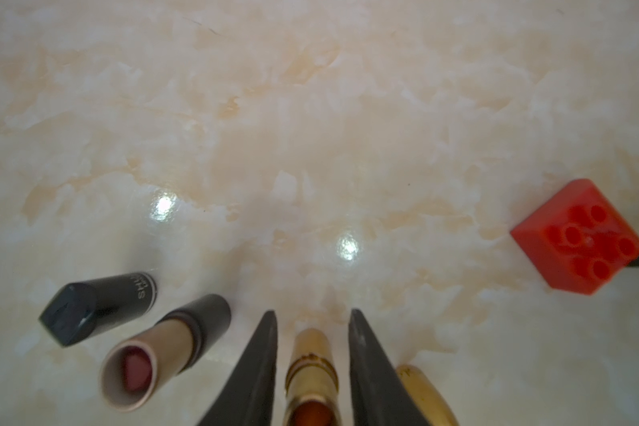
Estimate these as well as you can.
[request] sideways move needed to align with the red toy brick at pixel (578, 241)? Tell me briefly.
[reply] Estimate: 0.119 metres to the right.
[request] What forward distance along the approach axis separates the fingertips from the red toy brick at pixel (578, 241)? Tell me briefly.
[reply] Around 0.034 metres to go.
[request] How much should the hand move up or down, in its own frame, to line up with the red toy brick at pixel (578, 241)? Tell me briefly.
[reply] 0.010 metres up relative to the gripper axis.
